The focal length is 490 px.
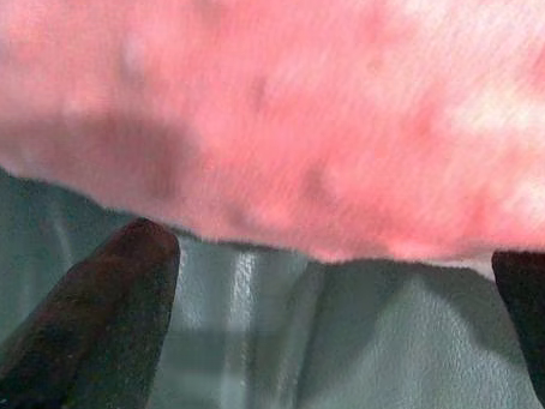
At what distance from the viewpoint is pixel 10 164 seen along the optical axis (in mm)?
94

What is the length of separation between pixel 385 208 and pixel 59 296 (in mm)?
49

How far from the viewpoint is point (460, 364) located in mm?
125

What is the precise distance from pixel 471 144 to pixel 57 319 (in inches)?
2.33

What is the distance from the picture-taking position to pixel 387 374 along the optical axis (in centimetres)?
13.4

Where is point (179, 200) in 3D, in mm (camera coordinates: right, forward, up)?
(-15, 82, 1)

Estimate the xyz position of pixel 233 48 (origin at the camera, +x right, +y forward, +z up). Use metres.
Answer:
(-0.005, 0.066, 0.021)

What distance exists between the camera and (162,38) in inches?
2.72

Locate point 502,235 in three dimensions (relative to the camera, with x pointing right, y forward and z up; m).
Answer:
(0.035, 0.072, -0.005)

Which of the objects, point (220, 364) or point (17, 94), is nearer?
point (17, 94)

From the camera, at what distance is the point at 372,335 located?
136mm

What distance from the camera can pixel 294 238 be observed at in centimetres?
8.0

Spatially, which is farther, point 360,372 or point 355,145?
point 360,372

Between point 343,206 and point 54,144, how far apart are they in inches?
1.94

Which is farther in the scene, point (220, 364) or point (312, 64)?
point (220, 364)

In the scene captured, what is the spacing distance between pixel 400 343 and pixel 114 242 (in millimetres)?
84

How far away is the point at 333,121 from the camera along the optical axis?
0.066 m

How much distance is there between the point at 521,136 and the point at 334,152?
2.5 centimetres

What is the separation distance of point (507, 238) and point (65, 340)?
0.064m

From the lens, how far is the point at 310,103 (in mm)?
66

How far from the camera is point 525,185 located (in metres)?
0.067
